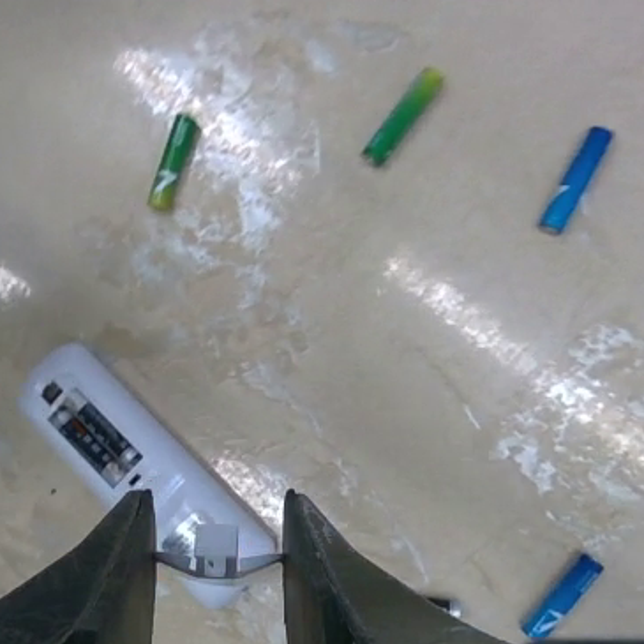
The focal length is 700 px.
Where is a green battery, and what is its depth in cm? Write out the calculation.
Location: (422, 89)
Edge pixels: (371, 161), (436, 71)
Size in the image = √((436 - 371)² + (161 - 71)²) = 111 px
Actual size ≈ 4.4 cm
Distance from the camera = focal length · actual size / size in the image = 700 · 4.4 / 111 = 27.7 cm
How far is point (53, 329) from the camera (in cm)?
34.0
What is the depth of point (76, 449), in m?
0.320
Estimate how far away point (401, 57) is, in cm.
29.5
